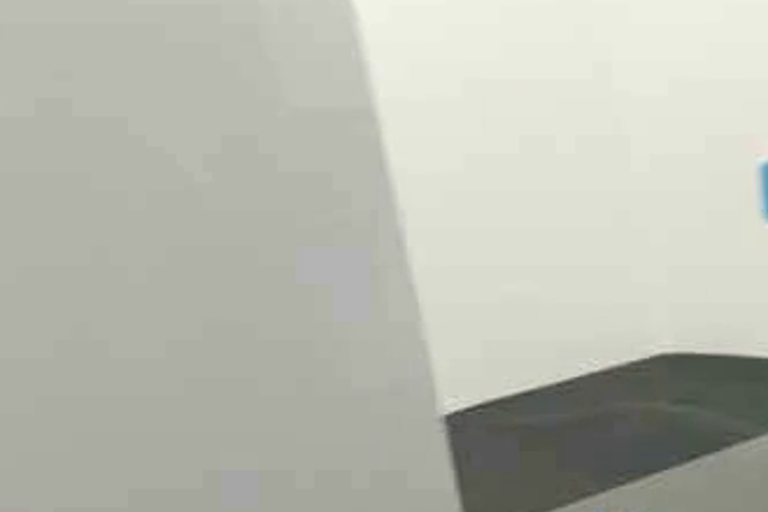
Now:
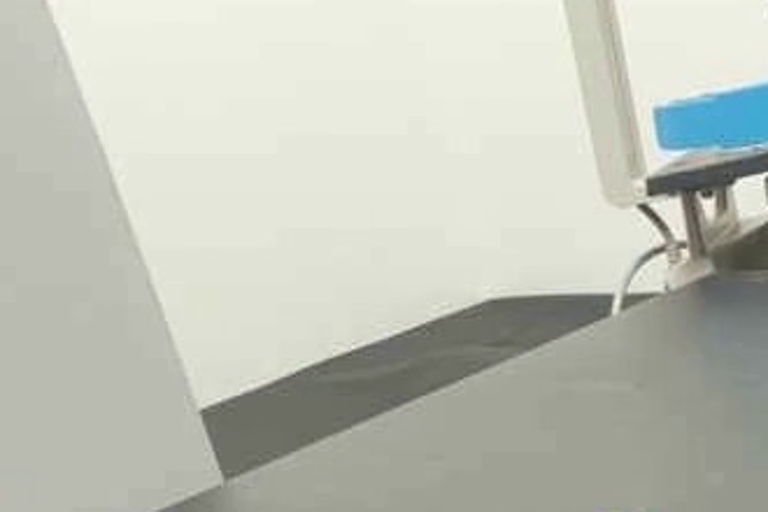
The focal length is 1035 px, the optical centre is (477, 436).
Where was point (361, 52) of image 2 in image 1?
[561, 100]
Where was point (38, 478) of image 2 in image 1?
[288, 509]
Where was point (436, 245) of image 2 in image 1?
[612, 297]
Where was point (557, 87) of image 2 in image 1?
[760, 146]
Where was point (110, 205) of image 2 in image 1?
[386, 237]
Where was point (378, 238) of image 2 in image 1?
[555, 285]
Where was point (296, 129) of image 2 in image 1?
[489, 172]
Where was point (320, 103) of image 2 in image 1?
[515, 148]
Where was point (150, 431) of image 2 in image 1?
[395, 472]
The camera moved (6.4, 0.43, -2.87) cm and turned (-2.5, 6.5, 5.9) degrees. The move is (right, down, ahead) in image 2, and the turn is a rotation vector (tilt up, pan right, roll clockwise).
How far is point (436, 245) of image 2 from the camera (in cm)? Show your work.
Match in image 1: (612, 297)
Lens distortion: small
Corrected for the turn = (612, 297) rotated by (2.5, -6.5, -5.9) degrees = (477, 245)
Parallax in x = 477 - 436 = 41 px
Pixels from centre = 477 - 477 = 0 px
Depth = (focal length · move right - pixels from centre · move ahead) / parallax = (1035 · 6.4 - 0 · (-2.87)) / 41 = (6624 - 0) / 41 = 6624 / 41 = 161.6 cm
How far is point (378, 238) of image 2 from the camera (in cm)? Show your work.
Match in image 1: (555, 285)
Lens distortion: small
Corrected for the turn = (555, 285) rotated by (2.5, -6.5, -5.9) degrees = (419, 238)
Parallax in x = 419 - 378 = 41 px
Pixels from centre = 419 - 477 = -58 px
Depth = (focal length · move right - pixels from centre · move ahead) / parallax = (1035 · 6.4 - (-58) · (-2.87)) / 41 = (6624 - 166.46) / 41 = 6457.54 / 41 = 157.5 cm
